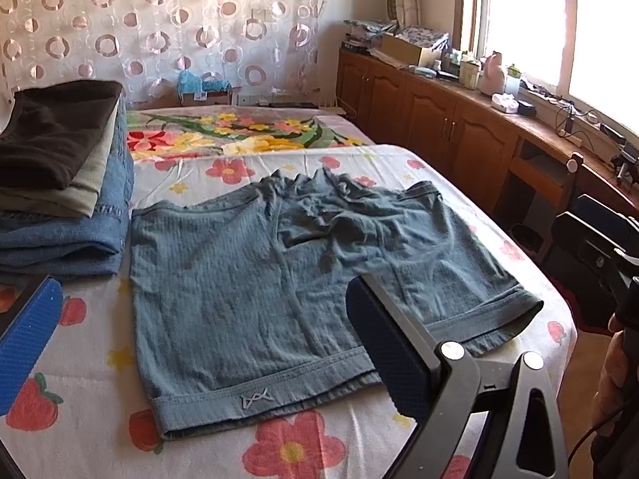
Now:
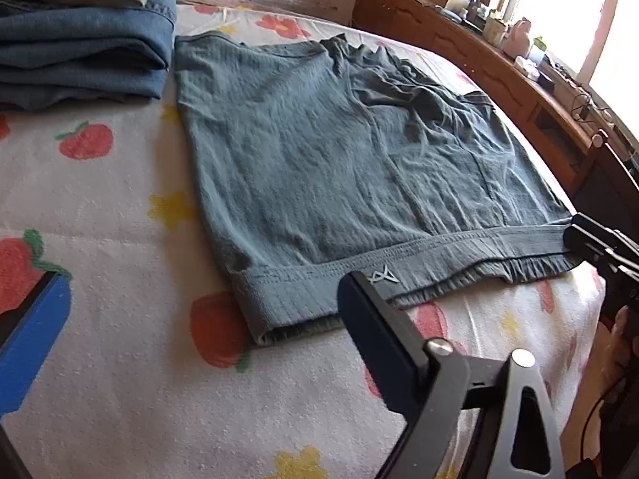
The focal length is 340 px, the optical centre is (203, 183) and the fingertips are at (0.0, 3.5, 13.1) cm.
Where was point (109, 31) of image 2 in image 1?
[70, 240]
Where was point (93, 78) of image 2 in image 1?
[68, 268]
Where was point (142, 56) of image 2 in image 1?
[98, 250]
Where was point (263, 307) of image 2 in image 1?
[163, 420]
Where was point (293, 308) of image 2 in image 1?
[182, 420]
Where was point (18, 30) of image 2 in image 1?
[11, 243]
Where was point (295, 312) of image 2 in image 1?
[183, 423]
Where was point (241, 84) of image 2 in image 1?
[180, 249]
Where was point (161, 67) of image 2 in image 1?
[114, 253]
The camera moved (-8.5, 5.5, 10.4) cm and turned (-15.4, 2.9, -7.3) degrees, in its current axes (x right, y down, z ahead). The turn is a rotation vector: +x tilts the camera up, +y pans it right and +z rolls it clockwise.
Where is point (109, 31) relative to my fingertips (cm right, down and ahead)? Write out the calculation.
Same point in image 1: (70, 240)
Lens distortion: too large to triangulate
Depth ≈ 20.5 cm
Right of the camera ≈ -6.3 cm
Down from the camera ≈ -10.2 cm
From the fingertips = (right, down, depth) − fingertips = (-6.3, -10.2, 20.5) − (0.0, 3.5, 13.1) = (-6.3, -13.7, 7.4) cm
Would the fingertips close on that exact spot? no
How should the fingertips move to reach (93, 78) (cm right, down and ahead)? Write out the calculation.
Same point in image 1: (68, 268)
Lens distortion: too large to triangulate
Depth ≈ 22.7 cm
Right of the camera ≈ -7.9 cm
Down from the camera ≈ -7.5 cm
From the fingertips = (right, down, depth) − fingertips = (-7.9, -7.5, 22.7) − (0.0, 3.5, 13.1) = (-7.9, -11.0, 9.6) cm
Would the fingertips close on that exact spot? no
